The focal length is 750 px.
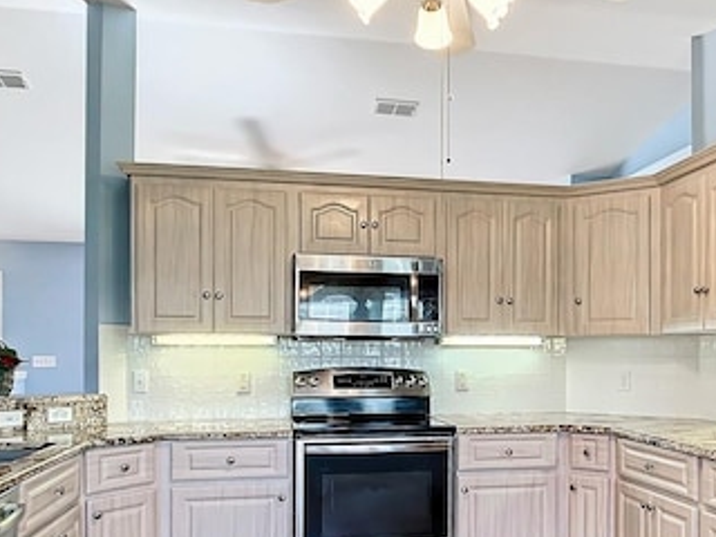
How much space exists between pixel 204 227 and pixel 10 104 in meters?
2.93

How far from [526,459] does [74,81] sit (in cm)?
405

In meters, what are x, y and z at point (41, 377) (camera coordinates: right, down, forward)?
(-3.29, 1.18, 8.38)

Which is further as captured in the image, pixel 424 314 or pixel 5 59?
pixel 5 59

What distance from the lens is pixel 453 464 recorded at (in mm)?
3479

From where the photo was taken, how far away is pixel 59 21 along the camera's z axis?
4.36 metres

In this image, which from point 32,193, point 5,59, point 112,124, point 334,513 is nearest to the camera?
point 334,513

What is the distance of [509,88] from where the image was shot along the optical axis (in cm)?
485

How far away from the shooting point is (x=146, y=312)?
12.4ft

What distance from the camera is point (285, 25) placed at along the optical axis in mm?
3991

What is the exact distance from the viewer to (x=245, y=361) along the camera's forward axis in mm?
4075

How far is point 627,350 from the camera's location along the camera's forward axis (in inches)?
161

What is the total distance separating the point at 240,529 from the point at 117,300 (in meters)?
1.30

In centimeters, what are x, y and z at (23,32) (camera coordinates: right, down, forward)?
(-181, -127, 464)

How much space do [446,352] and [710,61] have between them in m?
2.06

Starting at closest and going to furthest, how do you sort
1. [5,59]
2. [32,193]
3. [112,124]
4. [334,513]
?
[334,513] < [112,124] < [5,59] < [32,193]

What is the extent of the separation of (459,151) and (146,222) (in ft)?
9.46

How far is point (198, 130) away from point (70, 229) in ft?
10.4

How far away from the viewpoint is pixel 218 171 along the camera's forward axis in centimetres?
386

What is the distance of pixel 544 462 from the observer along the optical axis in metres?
3.53

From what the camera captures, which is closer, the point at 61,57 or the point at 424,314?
the point at 424,314

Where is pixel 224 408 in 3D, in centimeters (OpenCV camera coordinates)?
(-69, 75, 404)
